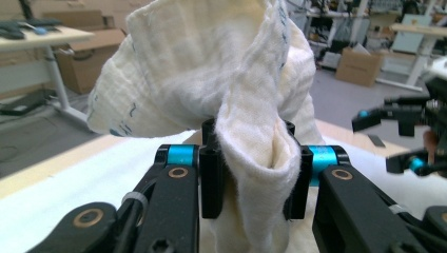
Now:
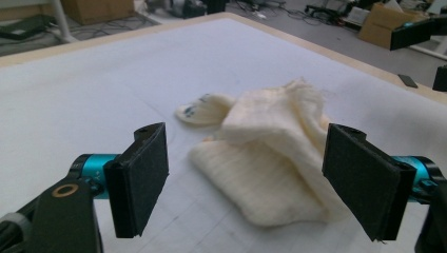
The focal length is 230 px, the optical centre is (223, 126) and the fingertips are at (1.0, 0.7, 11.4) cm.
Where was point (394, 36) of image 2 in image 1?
[354, 125]
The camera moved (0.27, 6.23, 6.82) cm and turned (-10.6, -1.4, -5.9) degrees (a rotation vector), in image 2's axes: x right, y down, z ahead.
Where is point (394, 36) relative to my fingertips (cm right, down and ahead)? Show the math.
Same point in image 1: (354, 125)
Lens distortion: small
With the camera's turn undone = (354, 125) rotated by (10.6, 1.4, 5.9) degrees = (365, 96)
Parallax in y = 96 - 36 = 60 px
Pixels from centre = 96 - 126 = -30 px
Depth = (focal length * move down - pixels from centre * move ahead) / parallax = (230 * 6.23 - (-30) * 6.82) / 60 = (1432.9 - (-204.6)) / 60 = 1637.5 / 60 = 27.3 cm
Right of the camera ~ 20.6 cm
Down from the camera ~ -10.9 cm
From the fingertips = (right, down, depth) - fingertips = (20.6, -10.9, 27.3) - (1.0, 0.7, 11.4) = (19.6, -11.6, 15.9) cm
If I closed now, would that point be between the fingertips? no
